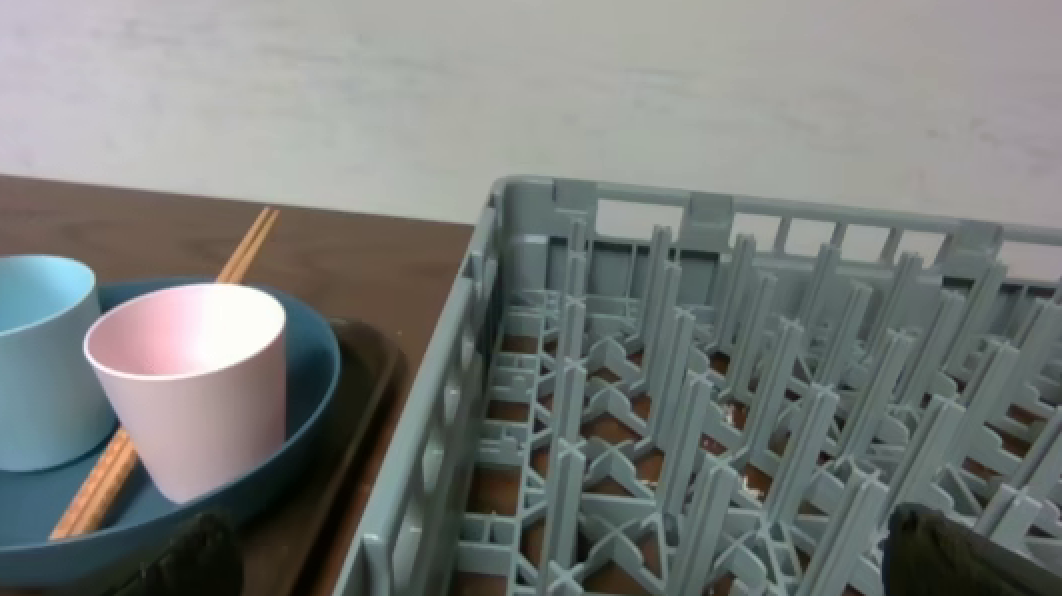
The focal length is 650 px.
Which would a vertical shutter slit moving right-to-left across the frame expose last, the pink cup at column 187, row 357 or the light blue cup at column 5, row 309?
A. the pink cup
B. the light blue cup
B
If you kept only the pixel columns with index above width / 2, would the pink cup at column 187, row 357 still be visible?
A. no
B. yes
A
